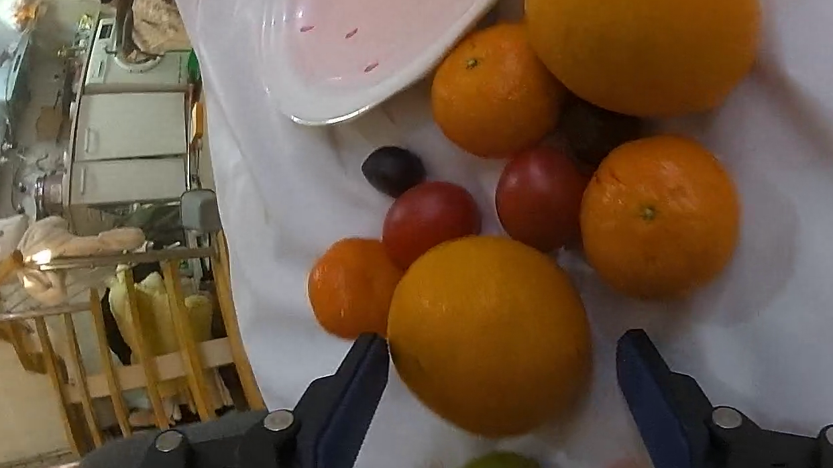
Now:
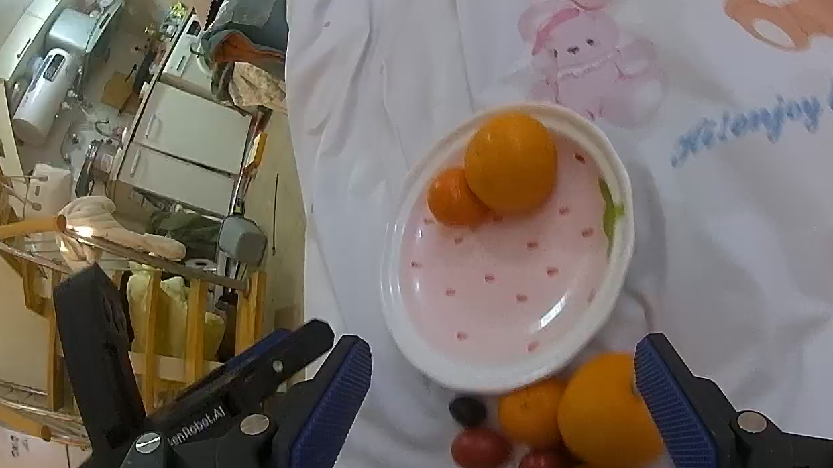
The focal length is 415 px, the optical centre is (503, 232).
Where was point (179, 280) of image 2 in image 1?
[154, 276]
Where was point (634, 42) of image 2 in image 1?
out of view
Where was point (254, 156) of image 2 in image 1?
[196, 128]
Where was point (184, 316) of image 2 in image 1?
[167, 308]
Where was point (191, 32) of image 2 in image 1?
[102, 35]
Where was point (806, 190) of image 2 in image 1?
out of view
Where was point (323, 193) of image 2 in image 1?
[207, 30]
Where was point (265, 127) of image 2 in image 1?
[199, 95]
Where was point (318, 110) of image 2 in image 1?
out of view
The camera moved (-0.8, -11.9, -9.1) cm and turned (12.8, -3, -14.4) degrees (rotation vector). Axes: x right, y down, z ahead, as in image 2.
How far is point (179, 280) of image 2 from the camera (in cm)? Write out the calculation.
Same point in image 1: (154, 276)
Lens distortion: too large to triangulate
Depth by eye ~ 159.6 cm
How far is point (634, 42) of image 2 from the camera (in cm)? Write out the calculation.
Same point in image 1: out of view, so can't triangulate
Depth by eye ~ 25.4 cm
